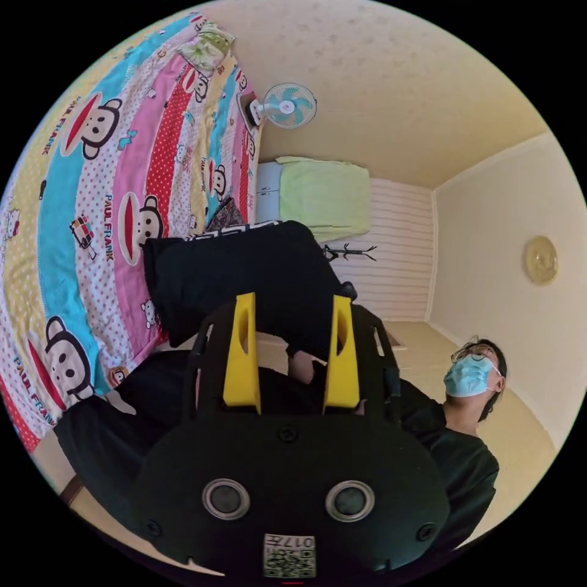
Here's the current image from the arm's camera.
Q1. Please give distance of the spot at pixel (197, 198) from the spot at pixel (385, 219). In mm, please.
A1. Looks like 2573 mm.

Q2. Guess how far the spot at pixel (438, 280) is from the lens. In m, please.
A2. Estimated at 2.318 m.

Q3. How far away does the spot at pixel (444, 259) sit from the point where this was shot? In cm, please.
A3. Looks like 213.3 cm.

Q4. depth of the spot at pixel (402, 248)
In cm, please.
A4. It's 235.7 cm away.

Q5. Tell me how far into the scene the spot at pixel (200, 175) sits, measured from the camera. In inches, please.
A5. It's roughly 22.5 in from the lens.

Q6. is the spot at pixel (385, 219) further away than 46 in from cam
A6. Yes

